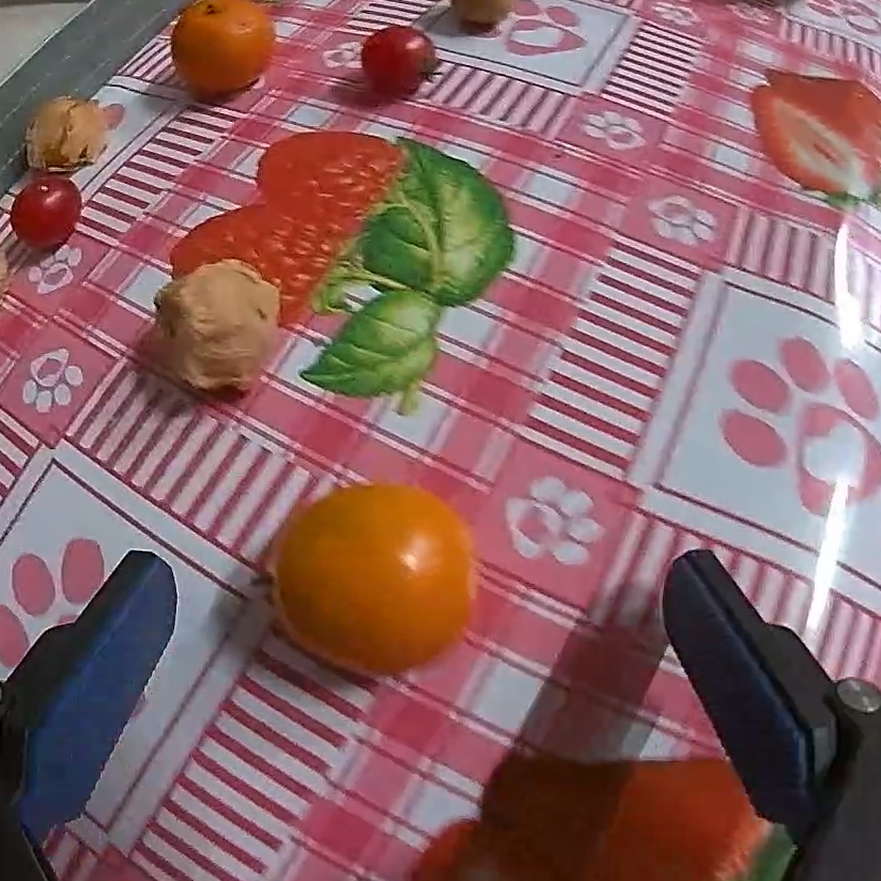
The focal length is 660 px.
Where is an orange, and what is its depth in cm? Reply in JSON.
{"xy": [375, 576], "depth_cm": 10.0}
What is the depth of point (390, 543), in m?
0.103
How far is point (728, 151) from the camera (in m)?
0.182
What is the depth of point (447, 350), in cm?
15.2
